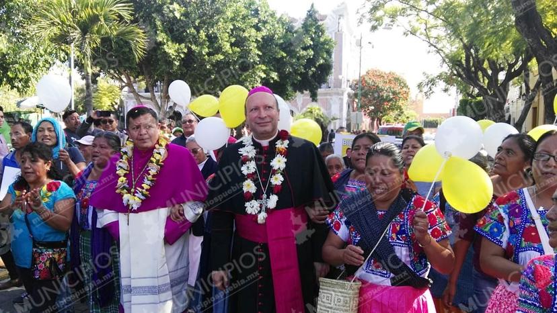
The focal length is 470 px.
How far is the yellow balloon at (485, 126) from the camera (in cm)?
504.7
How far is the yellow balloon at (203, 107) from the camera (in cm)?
537.9
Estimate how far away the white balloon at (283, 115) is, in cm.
420.3
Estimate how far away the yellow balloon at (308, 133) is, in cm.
475.8
